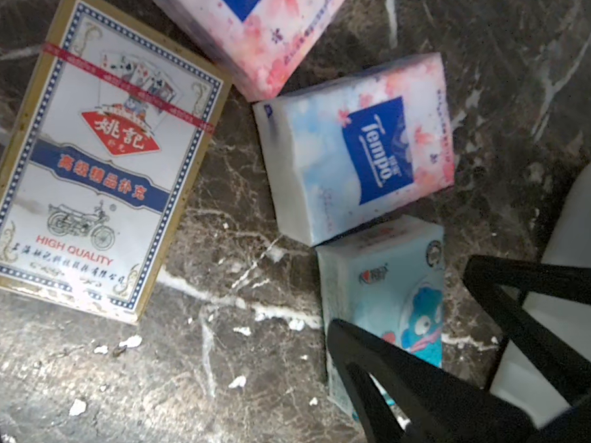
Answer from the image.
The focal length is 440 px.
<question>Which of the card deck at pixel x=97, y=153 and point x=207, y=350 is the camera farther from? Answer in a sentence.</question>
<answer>Comparing how far the card deck at pixel x=97, y=153 and point x=207, y=350 are from the camera, the farther is point x=207, y=350.</answer>
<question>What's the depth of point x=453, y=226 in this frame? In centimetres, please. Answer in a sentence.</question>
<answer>Point x=453, y=226 appears at a camera distance of 25.3cm.</answer>
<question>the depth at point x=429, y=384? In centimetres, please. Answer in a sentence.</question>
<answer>The range from the camera to point x=429, y=384 is 13.7cm.</answer>
